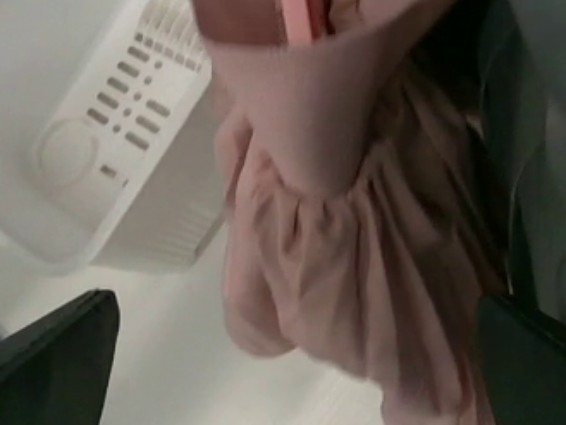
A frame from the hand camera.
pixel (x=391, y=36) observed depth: 0.16 metres.
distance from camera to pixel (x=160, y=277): 0.62 metres.
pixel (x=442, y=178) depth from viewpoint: 0.21 metres.
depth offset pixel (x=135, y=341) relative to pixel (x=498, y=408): 0.48 metres.
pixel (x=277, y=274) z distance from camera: 0.21 metres.
